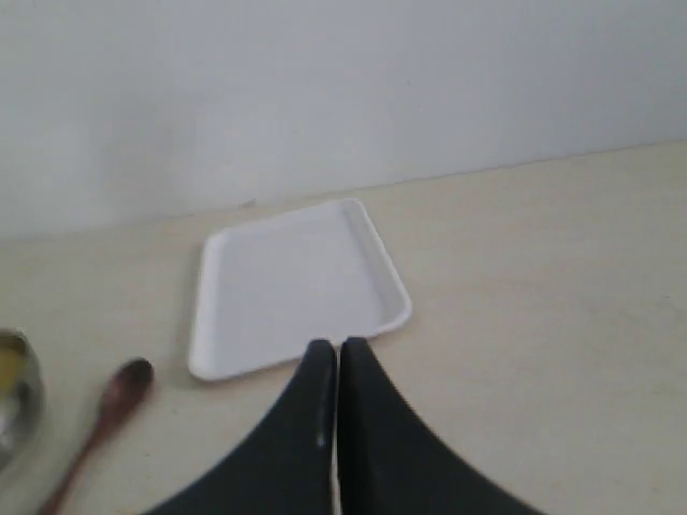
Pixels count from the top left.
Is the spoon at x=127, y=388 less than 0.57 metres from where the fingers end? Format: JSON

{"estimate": true}

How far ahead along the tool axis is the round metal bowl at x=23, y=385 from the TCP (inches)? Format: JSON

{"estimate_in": 8.9}

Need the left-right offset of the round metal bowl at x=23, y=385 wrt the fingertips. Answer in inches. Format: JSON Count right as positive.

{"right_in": -9.0}

